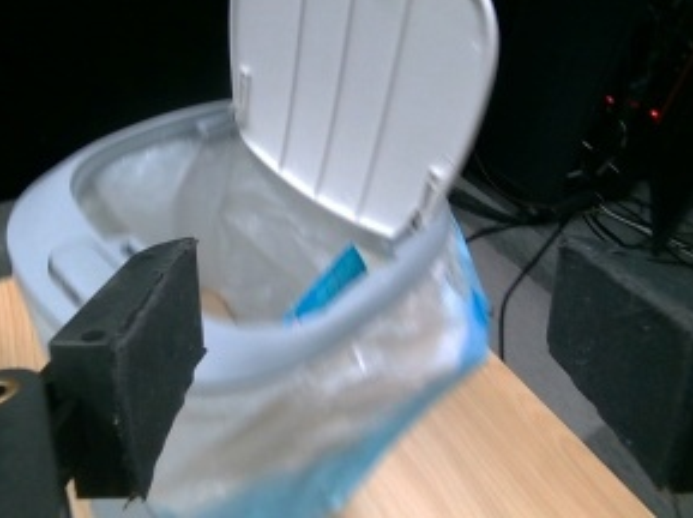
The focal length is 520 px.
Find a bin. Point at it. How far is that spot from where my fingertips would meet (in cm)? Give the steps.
Where the fingertips would meet: at (370, 270), depth: about 11.2 cm
Bin: at (281, 339), depth: about 20.1 cm
Ahead = object depth - fingertip depth = 20.1 - 11.2 = 8.9 cm
Right of the fingertips: about -2.7 cm
Down from the fingertips: about 3.3 cm
Straight-line distance = sqrt(ahead^2 + right^2 + down^2) = sqrt(8.9^2 + (-2.7)^2 + 3.3^2) = 9.9 cm
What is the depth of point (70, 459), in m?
0.062
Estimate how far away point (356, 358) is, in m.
0.215
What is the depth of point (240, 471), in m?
0.221
